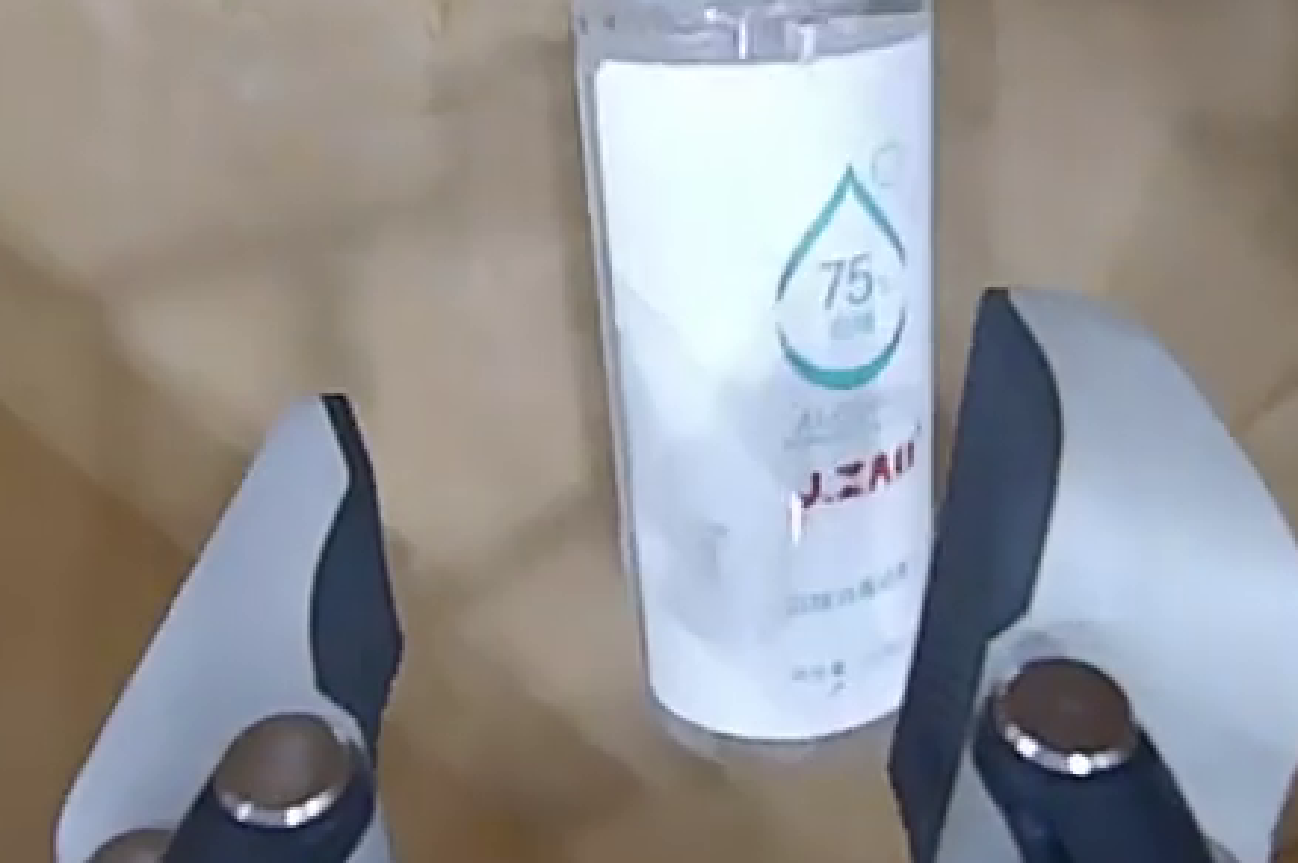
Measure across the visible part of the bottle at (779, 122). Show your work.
True size ≈ 3.8 cm
Endpoints: (582, 127), (931, 119)
Size in pixels = √((931 - 582)² + (127 - 119)²) = 349 px
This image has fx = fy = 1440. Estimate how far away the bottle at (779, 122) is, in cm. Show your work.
Distance from the camera = focal length · true size / size in pixels = 1440 · 3.8 / 349 = 15.7 cm
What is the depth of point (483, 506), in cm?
21.7
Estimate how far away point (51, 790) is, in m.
0.179
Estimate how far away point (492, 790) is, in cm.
23.0
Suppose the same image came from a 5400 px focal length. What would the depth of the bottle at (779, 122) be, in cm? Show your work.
Distance from the camera = focal length · true size / size in pixels = 5400 · 3.8 / 349 = 58.8 cm
